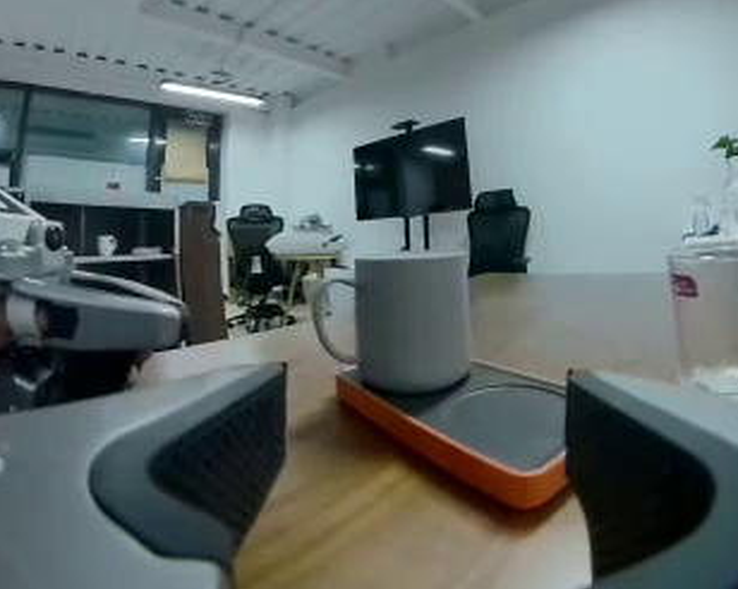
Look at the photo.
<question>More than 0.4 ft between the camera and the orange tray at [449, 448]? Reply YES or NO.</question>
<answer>YES</answer>
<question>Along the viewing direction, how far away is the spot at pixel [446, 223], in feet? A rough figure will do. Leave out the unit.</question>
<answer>10</answer>
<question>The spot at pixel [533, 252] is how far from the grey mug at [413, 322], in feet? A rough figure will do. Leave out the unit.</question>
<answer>9</answer>
